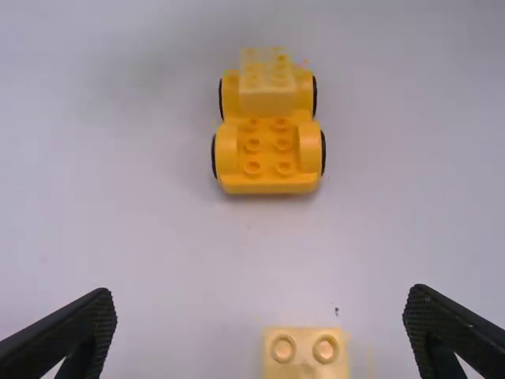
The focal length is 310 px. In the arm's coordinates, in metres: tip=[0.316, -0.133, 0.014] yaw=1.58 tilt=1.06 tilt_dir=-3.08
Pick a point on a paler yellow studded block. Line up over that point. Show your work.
Paler yellow studded block: at (267, 94)
Spot straight below the gripper: (269, 326)
Offset right in the image: about 0.003 m
Offset up in the image: about 0.117 m
Image right, in the arm's axes = (cos(yaw), sin(yaw)) = (cos(1.58), sin(1.58)) = (-0.009, 1.000)
Image up, in the arm's axes = (-sin(yaw), cos(yaw)) = (-1.000, -0.009)
Move = offset right * image right + offset up * image up = 0.003 * (-0.009, 1.000) + 0.117 * (-1.000, -0.009) = (-0.117, 0.002) m
New position = tip + move = (0.316, -0.133) + (-0.117, 0.002) = (0.199, -0.131) m
Distance to move = sqrt((-0.117)^2 + 0.002^2) = 0.117 m
Lined up already (within 0.02 m)? 0.117 >= 0.02, so no
